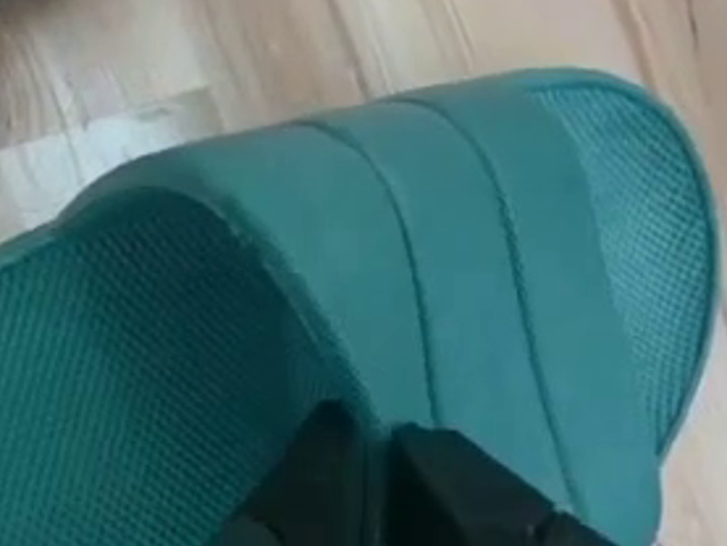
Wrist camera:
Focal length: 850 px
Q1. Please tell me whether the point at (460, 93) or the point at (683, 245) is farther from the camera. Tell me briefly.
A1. The point at (683, 245) is the farther one.

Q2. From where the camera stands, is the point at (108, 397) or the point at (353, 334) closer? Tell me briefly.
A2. It looks like the point at (353, 334) is nearer.

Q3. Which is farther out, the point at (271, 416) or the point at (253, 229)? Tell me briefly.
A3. Probably the point at (271, 416).

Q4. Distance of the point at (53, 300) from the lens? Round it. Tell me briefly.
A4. I'd estimate 13 cm.

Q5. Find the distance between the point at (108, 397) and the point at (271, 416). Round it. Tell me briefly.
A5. 3 cm

